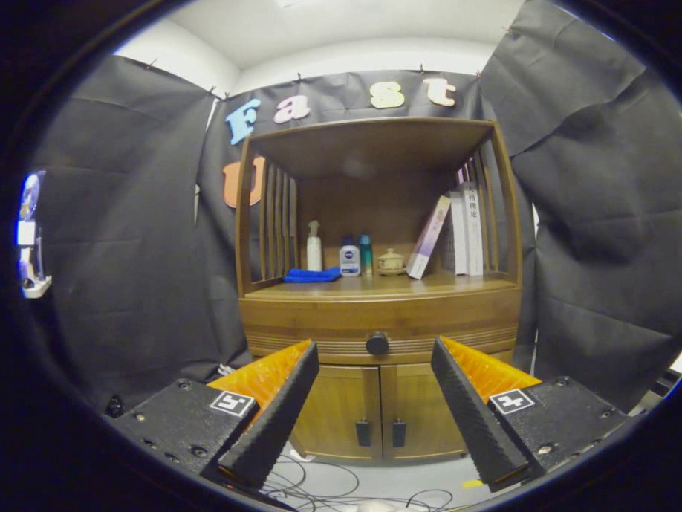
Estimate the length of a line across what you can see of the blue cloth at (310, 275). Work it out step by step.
Physical span ≈ 15.3 cm
Edge pixels: (285, 276), (340, 274)
Span in the image = sqrt((340 - 285)^2 + (276 - 274)^2) = 55 px
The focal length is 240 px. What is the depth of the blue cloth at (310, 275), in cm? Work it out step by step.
Depth = focal length * physical span / span in the image = 240 * 15.3 / 55 = 66.8 cm
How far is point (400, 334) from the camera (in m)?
0.397
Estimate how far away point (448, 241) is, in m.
0.646
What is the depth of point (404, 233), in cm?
76.0
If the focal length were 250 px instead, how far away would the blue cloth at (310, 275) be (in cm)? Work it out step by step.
Depth = focal length * physical span / span in the image = 250 * 15.3 / 55 = 69.5 cm
